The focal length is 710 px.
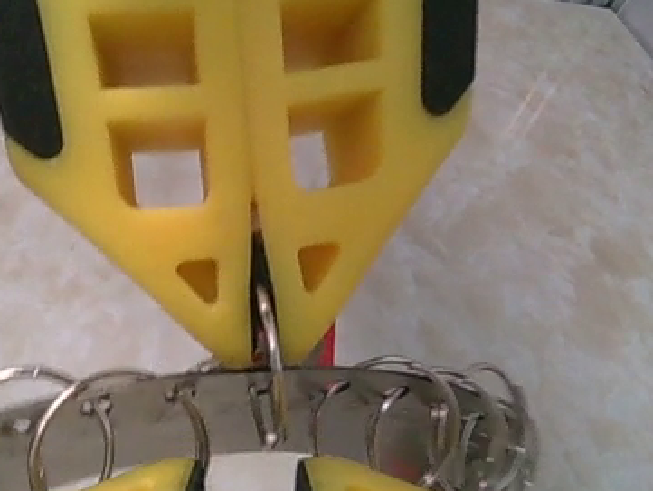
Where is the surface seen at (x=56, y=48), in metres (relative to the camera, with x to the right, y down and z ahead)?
(-0.027, -0.020, 0.069)

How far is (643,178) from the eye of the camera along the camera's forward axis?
598mm

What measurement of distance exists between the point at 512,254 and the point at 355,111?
16.49 inches

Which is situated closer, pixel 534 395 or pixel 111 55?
pixel 111 55

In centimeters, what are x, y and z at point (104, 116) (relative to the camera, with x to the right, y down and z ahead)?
(-2.3, -1.4, 7.3)

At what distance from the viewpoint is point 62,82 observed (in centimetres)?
7.1

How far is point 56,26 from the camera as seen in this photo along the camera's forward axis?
2.70 inches

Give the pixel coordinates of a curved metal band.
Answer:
[212,408]

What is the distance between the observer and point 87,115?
7.2 cm

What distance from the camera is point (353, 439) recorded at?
105mm

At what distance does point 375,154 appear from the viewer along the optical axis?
3.31 inches

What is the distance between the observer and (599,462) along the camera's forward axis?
0.400 m

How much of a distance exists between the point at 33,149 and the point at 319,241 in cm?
3.4

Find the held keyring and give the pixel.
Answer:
(266, 327)

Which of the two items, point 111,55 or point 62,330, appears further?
point 62,330

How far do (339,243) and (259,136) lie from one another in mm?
16

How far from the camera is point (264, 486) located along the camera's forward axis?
0.327 m

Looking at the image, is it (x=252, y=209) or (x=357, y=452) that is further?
(x=357, y=452)

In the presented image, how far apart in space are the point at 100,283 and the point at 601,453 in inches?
11.21
